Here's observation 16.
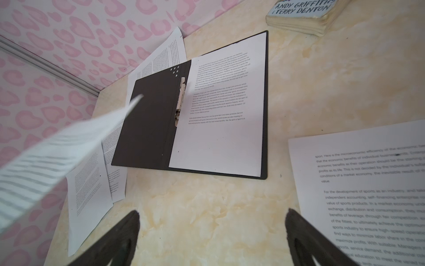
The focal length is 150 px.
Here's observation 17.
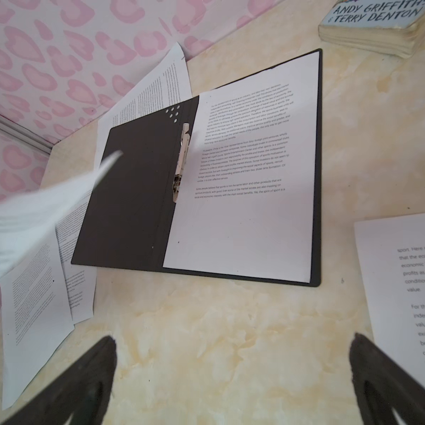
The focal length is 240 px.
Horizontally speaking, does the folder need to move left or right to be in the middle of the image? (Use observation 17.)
right

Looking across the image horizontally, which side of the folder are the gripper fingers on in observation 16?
right

